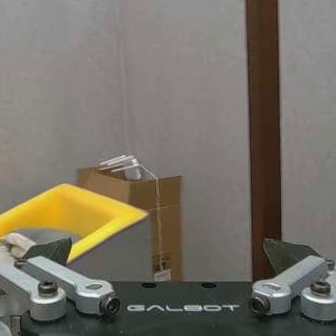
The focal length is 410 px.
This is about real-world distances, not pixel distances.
As the crow flies, point (215, 145) to point (174, 52) is 28.3 centimeters.
A straight line from point (215, 238) to point (49, 142) would be 72.5 centimeters long.
The distance between the lens and point (215, 238) is 119.0 centimeters.
The distance from the camera to point (49, 142) is 150.7 centimeters.
From where the picture was taken, point (332, 145) is about 87.8 centimeters away.
The camera sees point (178, 56) at a depth of 113.1 centimeters.
